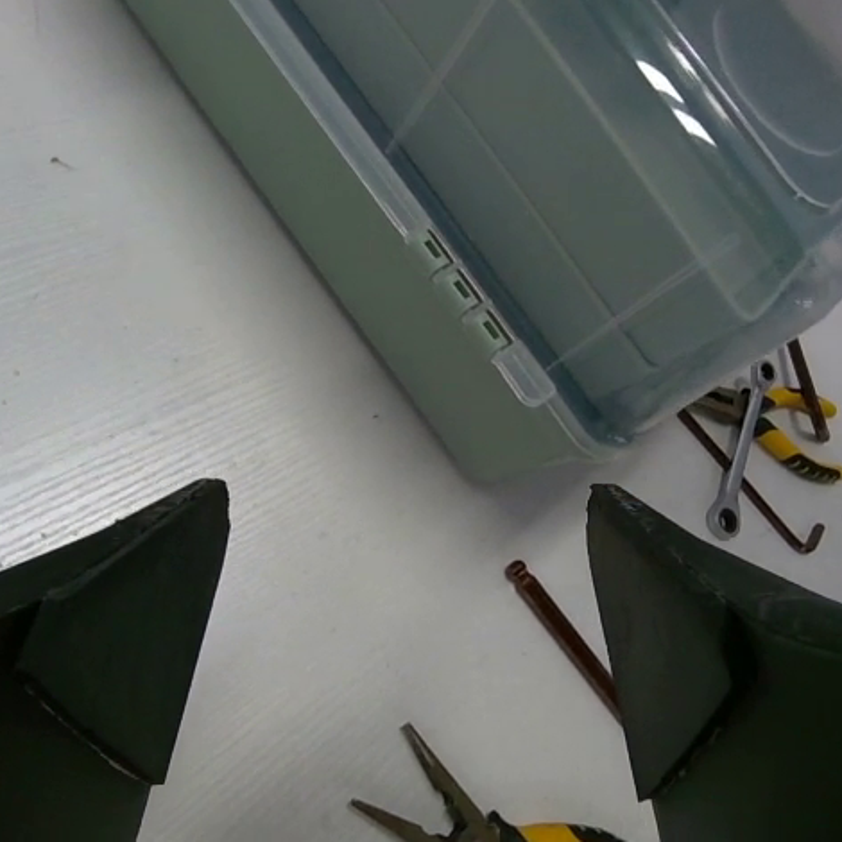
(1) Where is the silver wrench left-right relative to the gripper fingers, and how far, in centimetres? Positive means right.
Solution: 19.7
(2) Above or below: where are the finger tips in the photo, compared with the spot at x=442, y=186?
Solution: below
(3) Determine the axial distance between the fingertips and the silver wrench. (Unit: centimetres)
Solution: 16.1
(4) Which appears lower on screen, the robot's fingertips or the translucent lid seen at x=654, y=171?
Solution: the robot's fingertips
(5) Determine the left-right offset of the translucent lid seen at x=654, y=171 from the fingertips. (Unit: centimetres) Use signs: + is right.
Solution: 7.6
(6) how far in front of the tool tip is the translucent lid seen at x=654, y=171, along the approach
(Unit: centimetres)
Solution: 12.2
